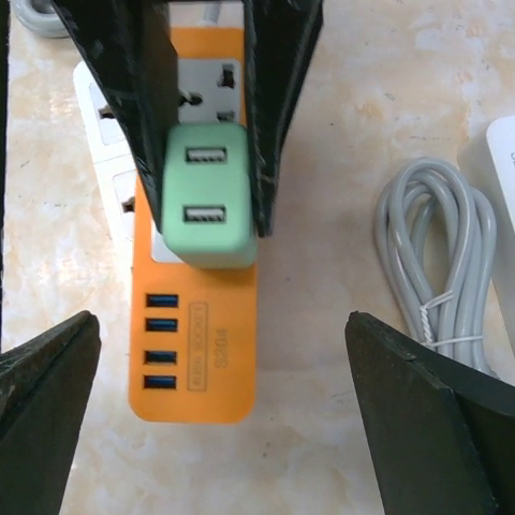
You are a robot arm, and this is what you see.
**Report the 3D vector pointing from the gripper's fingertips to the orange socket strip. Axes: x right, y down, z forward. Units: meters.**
(-0.012, -0.004, 0.026)

